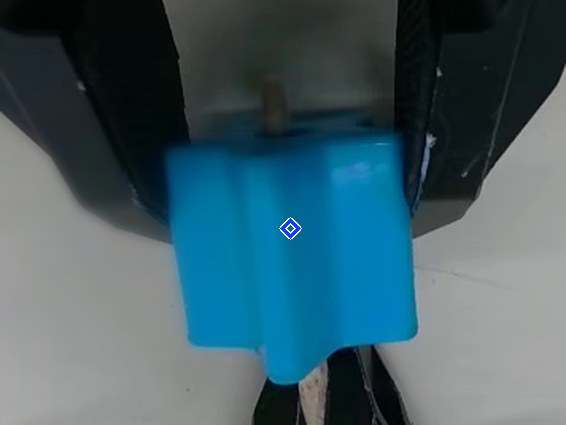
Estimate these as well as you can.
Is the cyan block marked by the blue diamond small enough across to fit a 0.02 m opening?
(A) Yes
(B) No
B
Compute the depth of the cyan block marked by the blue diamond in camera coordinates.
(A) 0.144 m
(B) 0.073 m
B
